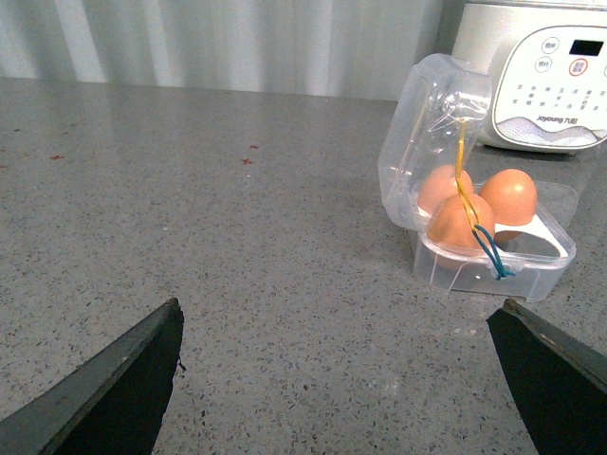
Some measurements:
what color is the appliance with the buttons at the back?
white
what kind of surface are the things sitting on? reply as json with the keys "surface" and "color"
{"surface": "speckled flat surface", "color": "gray"}
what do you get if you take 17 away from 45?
45 minus 17 is 28.
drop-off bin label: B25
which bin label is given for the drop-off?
B25
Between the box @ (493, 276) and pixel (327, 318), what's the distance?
Straight line: 4.2 inches.
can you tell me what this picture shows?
a clear plastic container with its lid open holds a few orange-brown egg-shaped things on a speckled gray surface, with a white appliance behind it and two dark gripper fingers in front.
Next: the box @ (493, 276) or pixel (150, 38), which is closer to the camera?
The box @ (493, 276) is closer.
